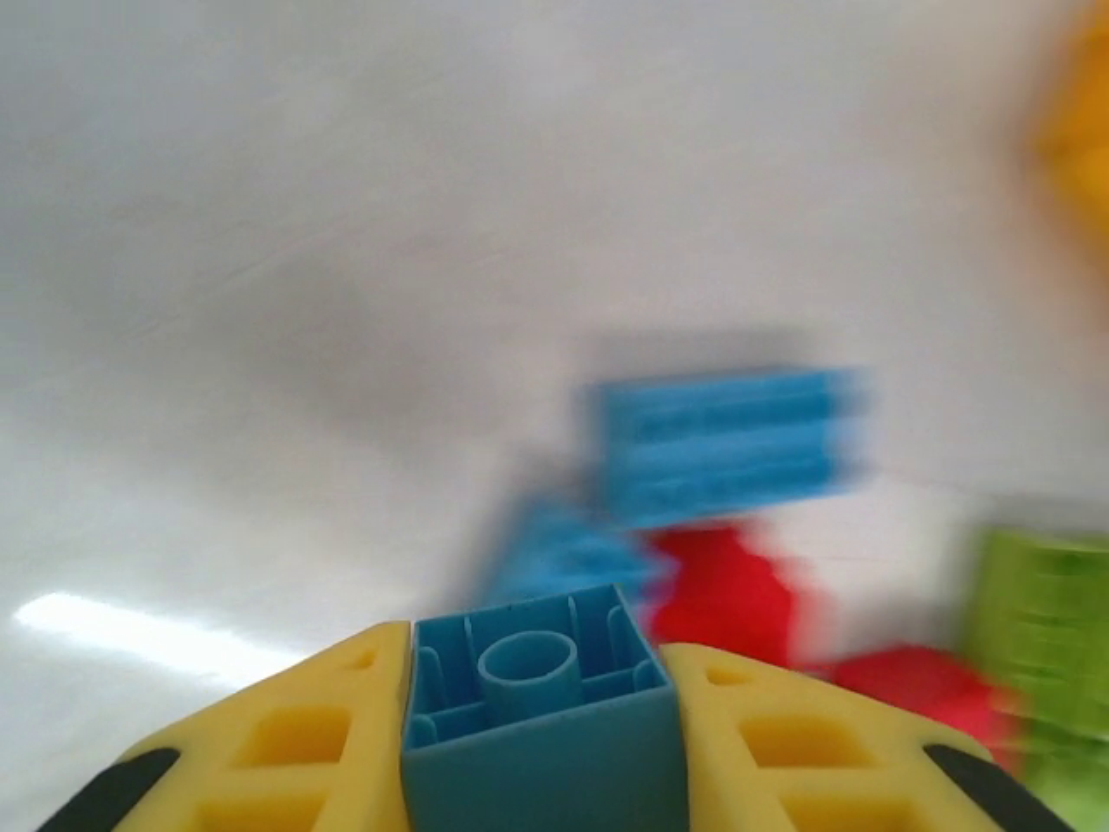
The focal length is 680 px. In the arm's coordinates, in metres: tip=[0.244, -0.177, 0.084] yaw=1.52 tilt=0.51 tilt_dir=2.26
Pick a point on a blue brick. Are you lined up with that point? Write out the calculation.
Blue brick: pixel (544, 727)
Going straight down, the gripper lands at: (550, 675)
Gap right in the picture: about -0.008 m
Gap up in the picture: about 0.005 m, after correcting for the viewing angle (in raw pixels, the point is below the landing spot)
Picture right, in the arm's axes = (cos(yaw), sin(yaw)) = (cos(1.52), sin(1.52)) = (0.051, 0.999)
Picture up, in the arm's axes = (-sin(yaw), cos(yaw)) = (-0.999, 0.051)
Move = gap right * picture right + gap up * picture up = -0.008 * (0.051, 0.999) + 0.005 * (-0.999, 0.051) = (-0.005, -0.008) m
Target = tip + move = (0.244, -0.177) + (-0.005, -0.008) = (0.239, -0.185) m
Distance to move = sqrt((-0.005)^2 + (-0.008)^2) = 0.009 m
Lined up (within 0.02 m)? 0.009 < 0.02, so yes
